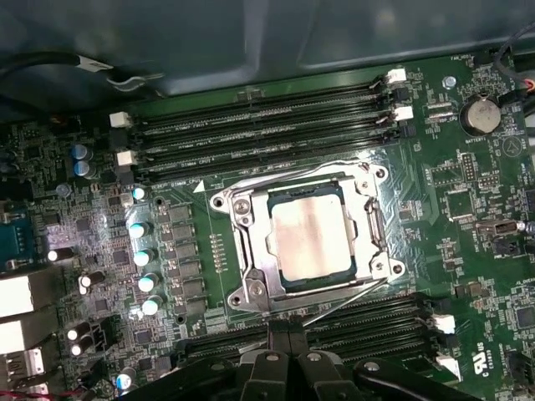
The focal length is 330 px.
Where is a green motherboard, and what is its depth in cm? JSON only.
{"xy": [426, 125], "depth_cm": 19.5}
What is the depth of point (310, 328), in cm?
18.4
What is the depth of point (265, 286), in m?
0.181
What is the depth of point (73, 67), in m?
0.138
